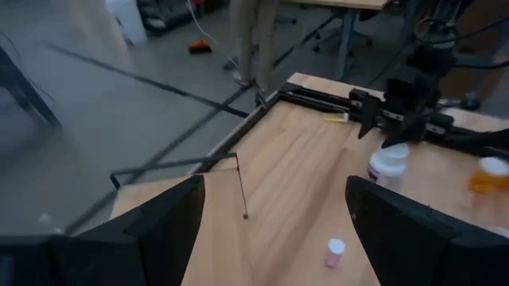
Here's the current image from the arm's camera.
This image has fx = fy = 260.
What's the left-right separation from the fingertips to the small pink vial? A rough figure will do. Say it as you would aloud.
Right twelve centimetres.
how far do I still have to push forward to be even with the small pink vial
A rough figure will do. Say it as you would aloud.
Twenty-three centimetres.
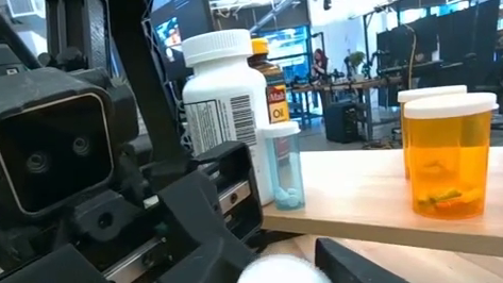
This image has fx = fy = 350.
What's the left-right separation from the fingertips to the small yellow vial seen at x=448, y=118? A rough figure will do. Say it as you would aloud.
Right ten centimetres.
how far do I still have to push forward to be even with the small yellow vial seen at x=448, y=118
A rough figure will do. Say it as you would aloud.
Nine centimetres.
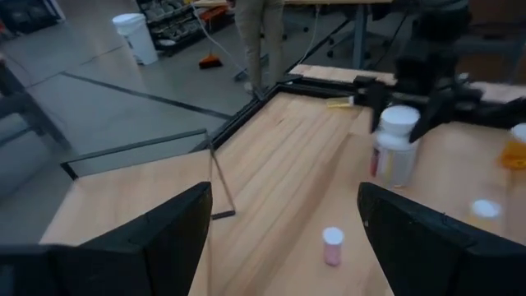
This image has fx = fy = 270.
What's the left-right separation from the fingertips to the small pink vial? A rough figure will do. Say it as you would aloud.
Right eight centimetres.
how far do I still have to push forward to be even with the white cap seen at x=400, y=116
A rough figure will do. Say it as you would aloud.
Twenty-nine centimetres.
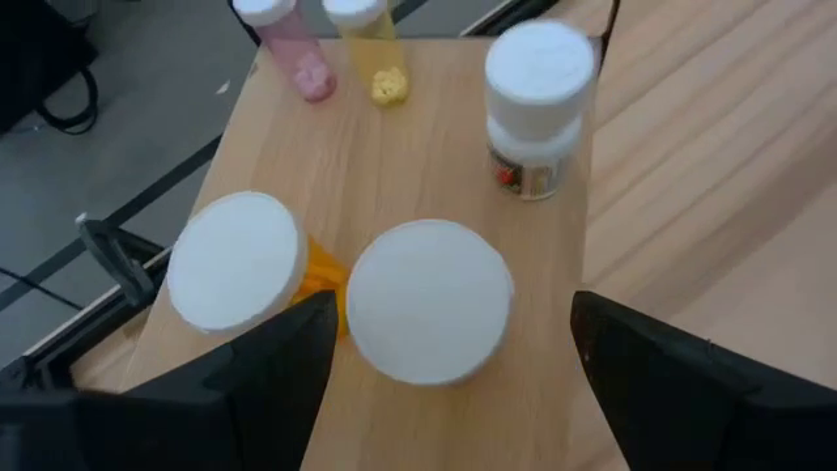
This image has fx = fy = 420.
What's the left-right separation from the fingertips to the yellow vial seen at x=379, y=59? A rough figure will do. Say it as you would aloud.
Left three centimetres.
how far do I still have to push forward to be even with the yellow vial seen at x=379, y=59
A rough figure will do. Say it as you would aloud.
Twelve centimetres.
